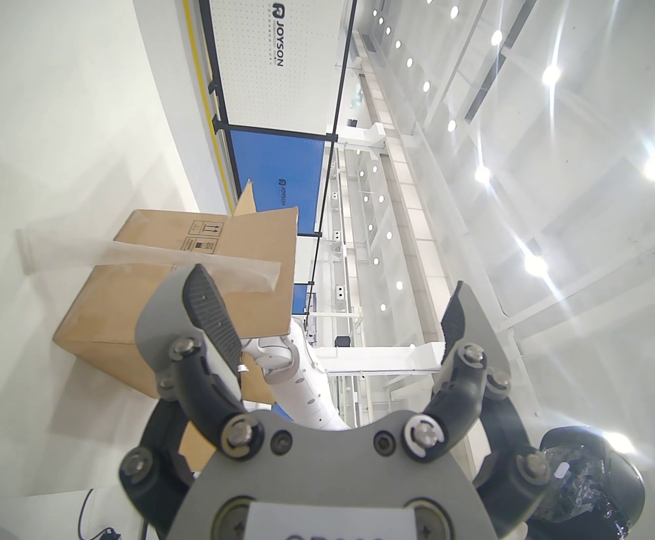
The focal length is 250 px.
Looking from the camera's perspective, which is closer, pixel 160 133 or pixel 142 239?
pixel 142 239

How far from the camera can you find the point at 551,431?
0.47 meters

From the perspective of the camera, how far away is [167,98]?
1527 millimetres

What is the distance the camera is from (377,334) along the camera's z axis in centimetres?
656.1

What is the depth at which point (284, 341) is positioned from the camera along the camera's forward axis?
0.48 m

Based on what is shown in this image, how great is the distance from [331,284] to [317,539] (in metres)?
6.89

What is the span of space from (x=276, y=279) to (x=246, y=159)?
2.78m

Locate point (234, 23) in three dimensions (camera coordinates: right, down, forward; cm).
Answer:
(-70.0, -183.0, 171.3)

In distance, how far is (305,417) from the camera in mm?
485

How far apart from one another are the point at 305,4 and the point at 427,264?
14.190ft

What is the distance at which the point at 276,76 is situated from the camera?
2020 millimetres

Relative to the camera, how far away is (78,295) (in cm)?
30.5

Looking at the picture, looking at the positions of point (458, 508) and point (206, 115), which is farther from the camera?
point (206, 115)

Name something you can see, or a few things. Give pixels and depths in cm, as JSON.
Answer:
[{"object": "box", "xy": [128, 302], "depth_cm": 30.7}]

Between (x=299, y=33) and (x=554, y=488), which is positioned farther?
(x=299, y=33)

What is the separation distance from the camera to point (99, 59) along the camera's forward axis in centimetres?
29.9

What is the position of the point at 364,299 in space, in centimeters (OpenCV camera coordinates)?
(106.2, 84.6, 696.8)

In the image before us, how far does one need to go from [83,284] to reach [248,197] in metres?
0.29
